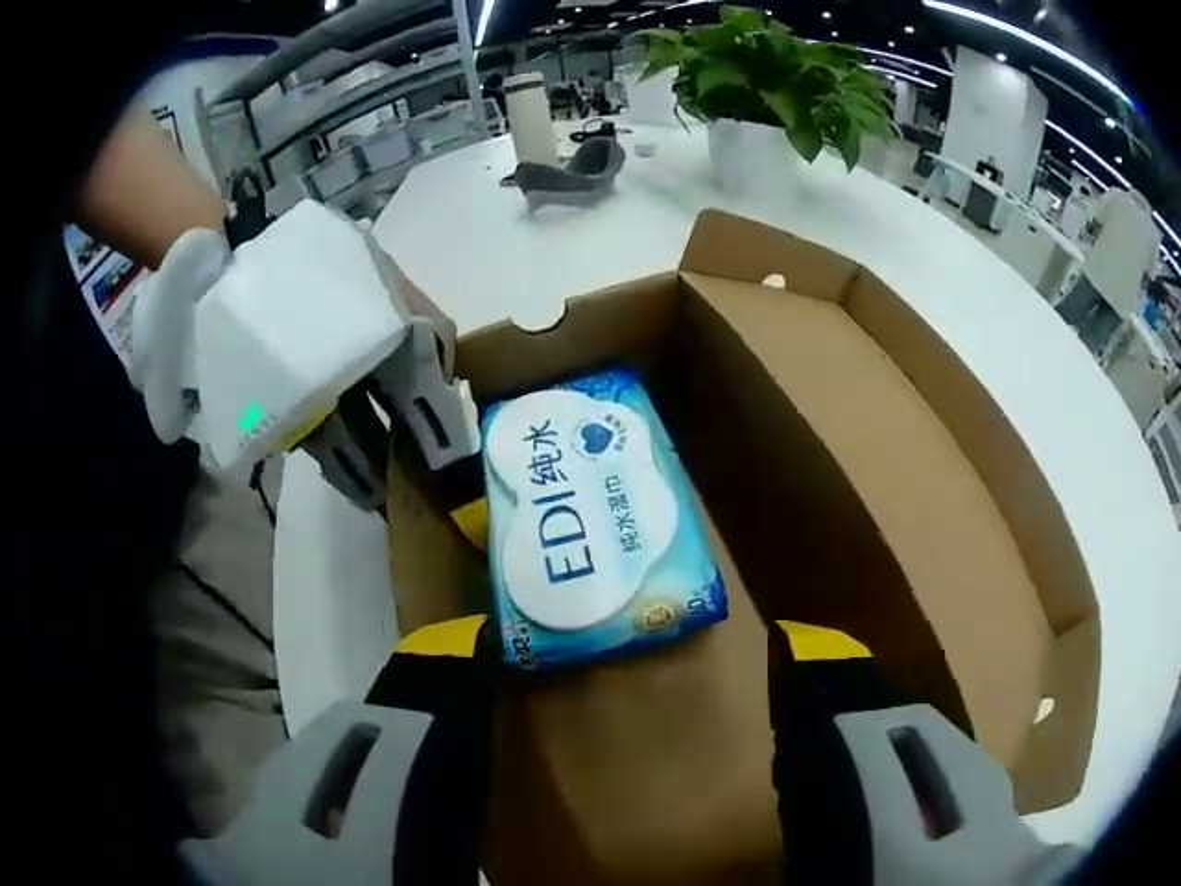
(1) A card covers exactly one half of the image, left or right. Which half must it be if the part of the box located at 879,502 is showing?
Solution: left
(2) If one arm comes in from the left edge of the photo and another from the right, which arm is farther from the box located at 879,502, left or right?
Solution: left
